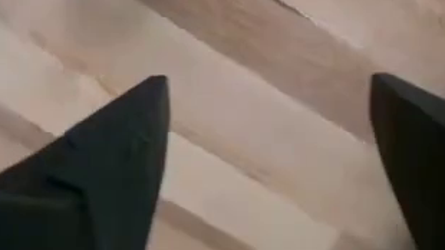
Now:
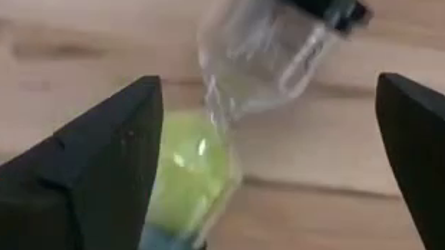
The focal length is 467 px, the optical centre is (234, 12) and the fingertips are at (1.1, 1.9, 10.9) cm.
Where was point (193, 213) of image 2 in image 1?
out of view
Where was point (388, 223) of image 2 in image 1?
[282, 24]
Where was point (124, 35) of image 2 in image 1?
out of view
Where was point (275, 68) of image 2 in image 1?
out of view
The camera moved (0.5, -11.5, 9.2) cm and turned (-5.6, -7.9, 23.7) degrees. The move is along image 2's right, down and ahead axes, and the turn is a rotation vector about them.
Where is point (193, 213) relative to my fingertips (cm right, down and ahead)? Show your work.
In image 1: out of view, so can't triangulate
Estimated depth: about 13.8 cm
Right of the camera = (x - centre x) * depth / focal length = (193 - 234) * 13.8 / 467 = -1.2 cm
Down from the camera = (y - centre y) * depth / focal length = (213 - 12) * 13.8 / 467 = 5.9 cm
From the fingertips = (right, down, depth) - fingertips = (-1.2, 5.9, 13.8) - (1.1, 1.9, 10.9) = (-2.3, 4.0, 2.9) cm
Is that point where the fingertips would close? no
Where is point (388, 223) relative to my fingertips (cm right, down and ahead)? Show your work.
In image 1: (282, 24)
Lens distortion: small
Without the rotation = (282, 24) rotated by (5.6, 7.9, -23.7) degrees = (338, -55)
Parallax in y = -55 - 223 = -278 px
Pixels from centre = -55 - 12 = -67 px
Depth = (focal length * move down - pixels from centre * move ahead) / parallax = (467 * (-11.5) - (-67) * 9.2) / (-278) = (-5370.5 - (-616.4)) / (-278) = -4754.1 / (-278) = 17.1 cm
Right of the camera = (x - centre x) * depth / focal length = (388 - 234) * 17.1 / 467 = 5.6 cm
Down from the camera = (y - centre y) * depth / focal length = (223 - 12) * 17.1 / 467 = 7.7 cm
From the fingertips = (right, down, depth) - fingertips = (5.6, 7.7, 17.1) - (1.1, 1.9, 10.9) = (4.5, 5.8, 6.2) cm
Is that point where the fingertips would close? no
